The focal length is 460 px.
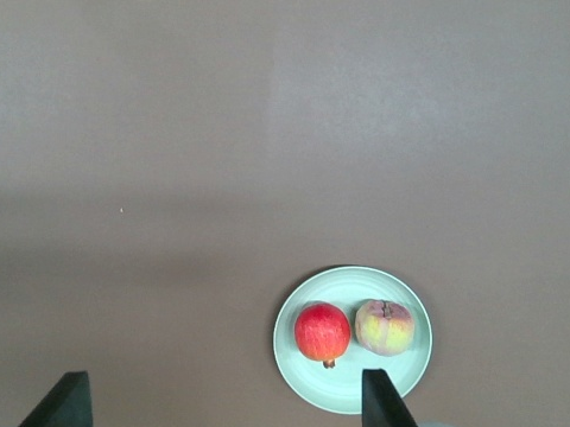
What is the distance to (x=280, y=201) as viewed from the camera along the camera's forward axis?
64.9 centimetres

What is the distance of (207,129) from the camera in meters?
0.633

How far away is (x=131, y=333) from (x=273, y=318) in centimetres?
21.7

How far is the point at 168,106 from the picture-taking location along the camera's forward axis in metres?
0.628

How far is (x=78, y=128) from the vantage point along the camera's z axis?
2.077ft

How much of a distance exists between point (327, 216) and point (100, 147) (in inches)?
13.24

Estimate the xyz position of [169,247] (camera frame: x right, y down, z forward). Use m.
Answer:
(-0.169, 0.049, 0.661)

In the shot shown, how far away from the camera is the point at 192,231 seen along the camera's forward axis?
2.156 feet

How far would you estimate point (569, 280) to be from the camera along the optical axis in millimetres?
665

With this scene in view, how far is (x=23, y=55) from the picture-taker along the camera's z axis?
617 millimetres

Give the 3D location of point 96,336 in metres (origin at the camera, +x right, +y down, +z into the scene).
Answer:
(-0.287, 0.188, 0.683)

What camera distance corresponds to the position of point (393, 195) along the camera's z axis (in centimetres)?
64.7

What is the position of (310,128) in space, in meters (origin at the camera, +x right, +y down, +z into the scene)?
(0.034, -0.116, 0.632)

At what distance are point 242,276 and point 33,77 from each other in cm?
41.0

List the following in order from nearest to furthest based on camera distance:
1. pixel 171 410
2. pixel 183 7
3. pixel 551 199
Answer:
pixel 183 7, pixel 551 199, pixel 171 410

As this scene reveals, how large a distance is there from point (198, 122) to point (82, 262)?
27.1 centimetres

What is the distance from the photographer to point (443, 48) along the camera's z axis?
2.015 ft

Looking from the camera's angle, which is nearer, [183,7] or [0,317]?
[183,7]

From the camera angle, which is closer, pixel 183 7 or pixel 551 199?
pixel 183 7

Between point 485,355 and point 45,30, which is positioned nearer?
point 45,30

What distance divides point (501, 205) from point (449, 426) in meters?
0.339

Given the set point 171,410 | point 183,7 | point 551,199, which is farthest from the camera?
point 171,410

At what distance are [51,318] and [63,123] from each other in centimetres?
29.5
